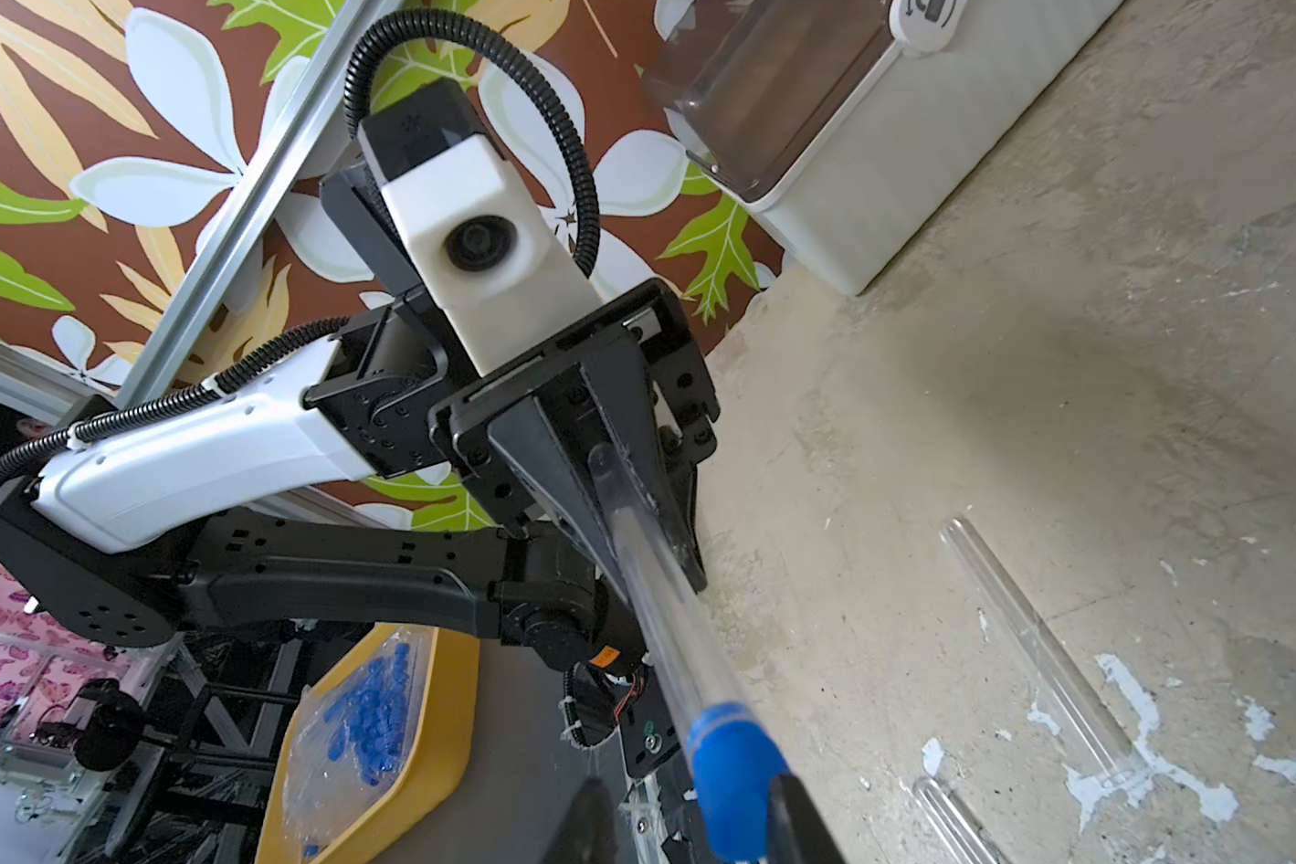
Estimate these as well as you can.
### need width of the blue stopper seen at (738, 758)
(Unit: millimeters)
14 mm

